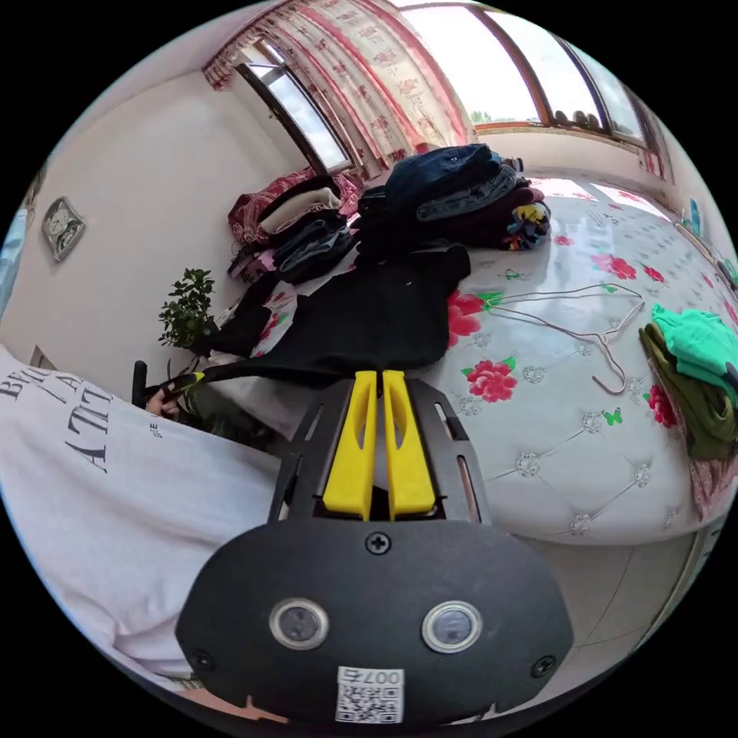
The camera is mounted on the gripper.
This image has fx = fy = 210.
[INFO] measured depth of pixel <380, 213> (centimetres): 64.2
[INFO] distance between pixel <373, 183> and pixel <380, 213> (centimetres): 147.1
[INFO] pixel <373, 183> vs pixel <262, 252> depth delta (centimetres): 28.2
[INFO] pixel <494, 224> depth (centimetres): 46.0
